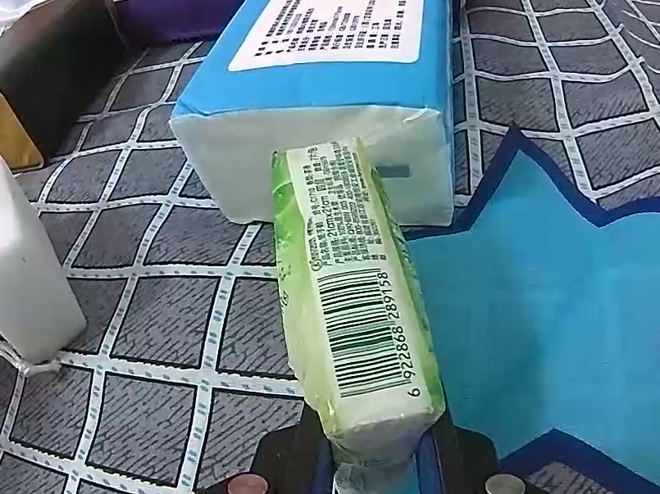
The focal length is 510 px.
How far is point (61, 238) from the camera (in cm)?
20.2
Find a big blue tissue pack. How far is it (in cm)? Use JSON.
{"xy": [335, 50], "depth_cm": 15.4}
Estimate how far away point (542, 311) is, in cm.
14.9
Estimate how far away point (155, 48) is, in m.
0.298
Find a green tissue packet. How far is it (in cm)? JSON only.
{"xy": [363, 360], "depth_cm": 9.6}
